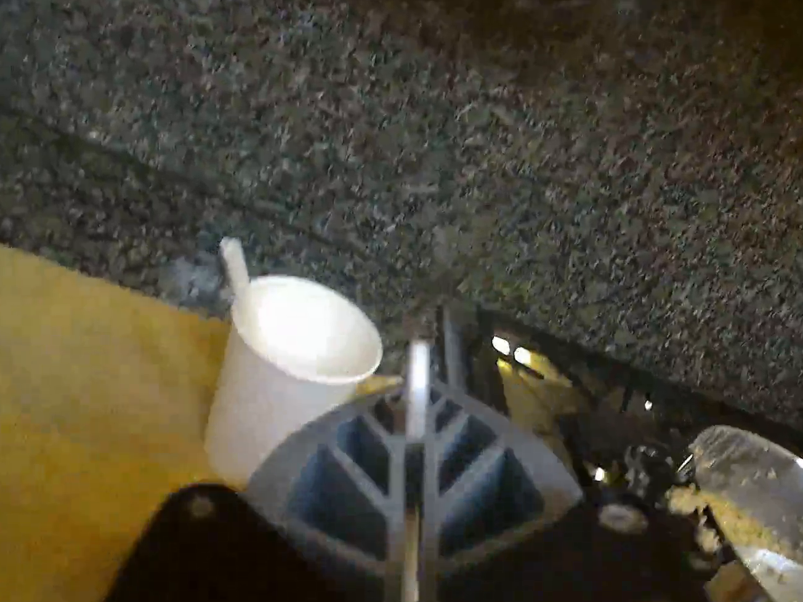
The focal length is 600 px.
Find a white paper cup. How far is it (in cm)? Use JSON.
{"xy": [288, 385], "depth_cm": 29.4}
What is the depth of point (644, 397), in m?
0.633
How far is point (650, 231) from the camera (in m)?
0.692
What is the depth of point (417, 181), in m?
0.649
